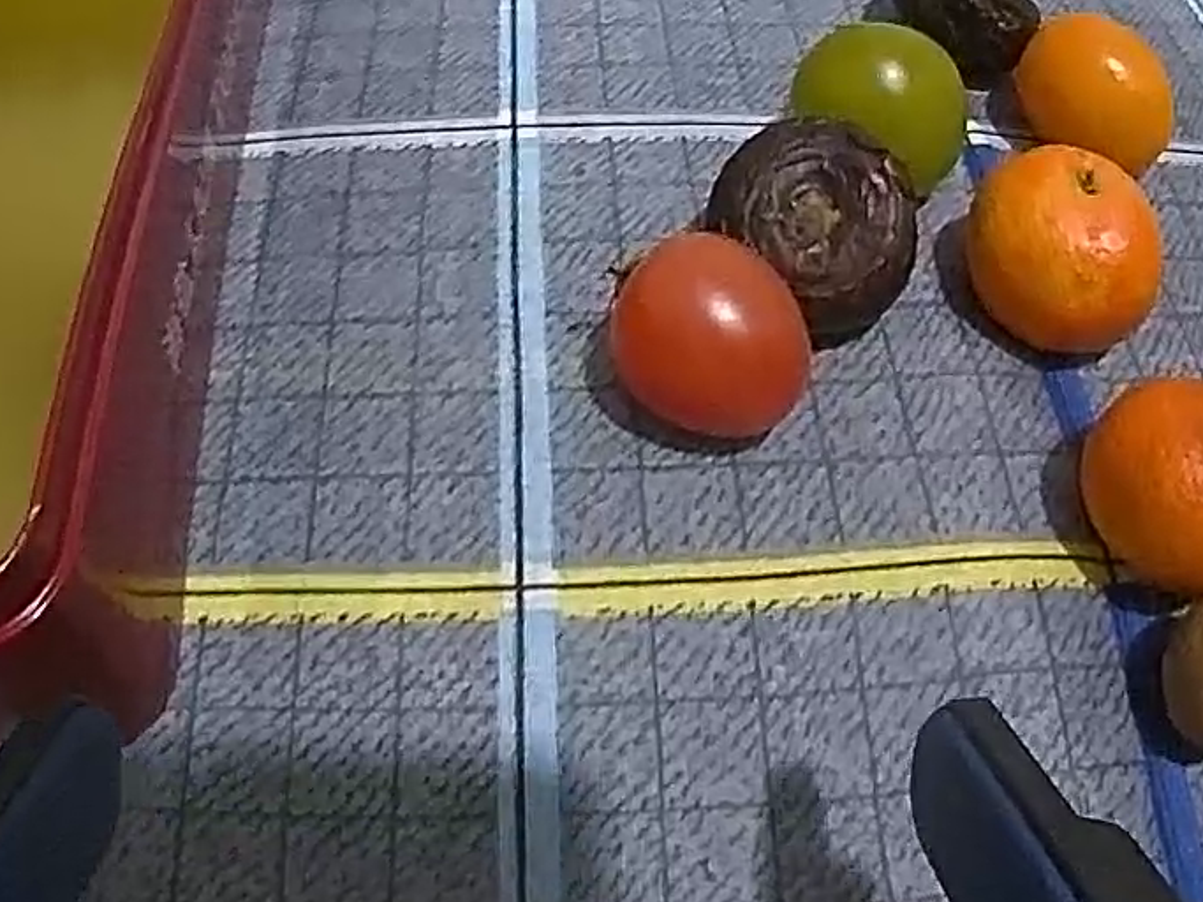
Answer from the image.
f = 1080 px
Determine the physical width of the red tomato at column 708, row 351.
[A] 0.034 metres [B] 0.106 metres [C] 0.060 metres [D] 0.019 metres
A
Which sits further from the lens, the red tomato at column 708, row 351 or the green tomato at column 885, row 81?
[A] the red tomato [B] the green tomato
B
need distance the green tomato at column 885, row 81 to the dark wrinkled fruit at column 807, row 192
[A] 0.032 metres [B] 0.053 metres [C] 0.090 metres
A
